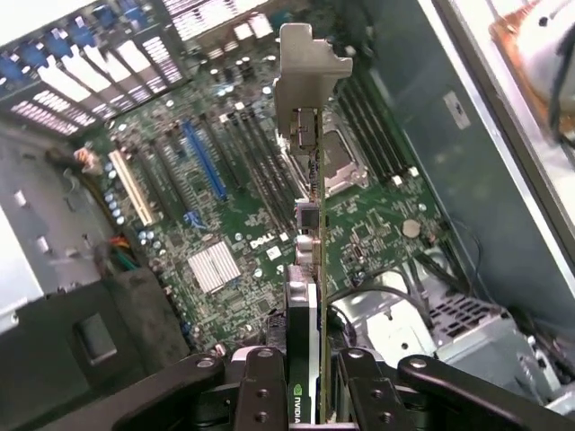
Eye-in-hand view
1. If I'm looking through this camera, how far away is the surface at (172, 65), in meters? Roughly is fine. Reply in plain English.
The surface at (172, 65) is at a depth of 0.35 m.
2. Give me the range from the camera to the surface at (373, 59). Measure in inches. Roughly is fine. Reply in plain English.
The distance from the camera to the surface at (373, 59) is 15 in.
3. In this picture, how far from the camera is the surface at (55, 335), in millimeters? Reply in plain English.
The estimated depth of the surface at (55, 335) from the camera is 233 mm.
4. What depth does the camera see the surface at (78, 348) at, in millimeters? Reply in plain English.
The distance from the camera to the surface at (78, 348) is 238 mm.
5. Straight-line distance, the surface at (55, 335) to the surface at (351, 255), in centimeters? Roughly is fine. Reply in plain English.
The surface at (55, 335) and the surface at (351, 255) are 28 cm apart.
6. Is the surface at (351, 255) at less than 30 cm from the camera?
no
